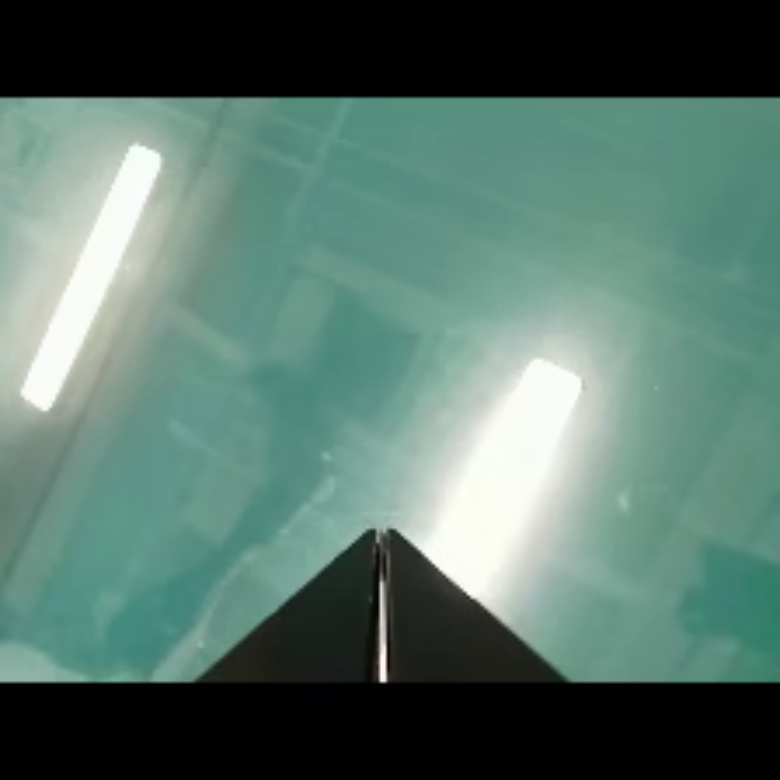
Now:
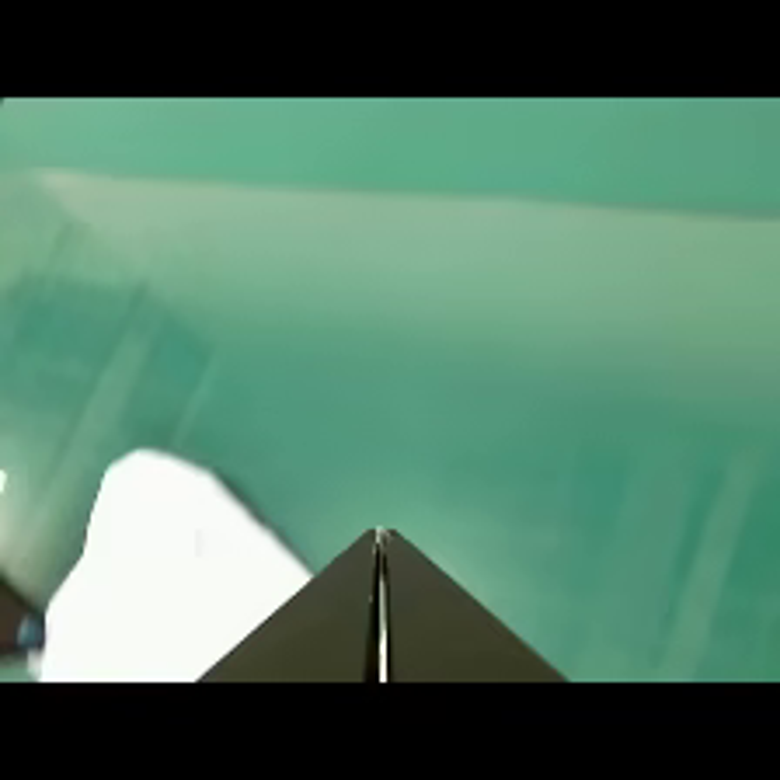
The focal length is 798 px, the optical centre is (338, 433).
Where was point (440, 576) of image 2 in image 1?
on the gripper
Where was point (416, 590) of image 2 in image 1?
on the gripper
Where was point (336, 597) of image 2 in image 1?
on the gripper
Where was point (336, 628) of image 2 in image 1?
on the gripper
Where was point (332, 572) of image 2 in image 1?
on the gripper
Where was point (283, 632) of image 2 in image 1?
on the gripper
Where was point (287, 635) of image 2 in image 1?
on the gripper
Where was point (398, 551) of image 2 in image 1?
on the gripper
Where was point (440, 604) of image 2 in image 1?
on the gripper
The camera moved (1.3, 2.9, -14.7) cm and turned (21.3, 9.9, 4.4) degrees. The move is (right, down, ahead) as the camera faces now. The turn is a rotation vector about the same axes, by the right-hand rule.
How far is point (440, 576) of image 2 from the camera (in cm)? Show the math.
Same point in image 1: it moves with the camera, so can't triangulate
Depth by eye ~ 14.0 cm
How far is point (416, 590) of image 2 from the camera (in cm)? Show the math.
Same point in image 1: it moves with the camera, so can't triangulate
Depth by eye ~ 13.3 cm
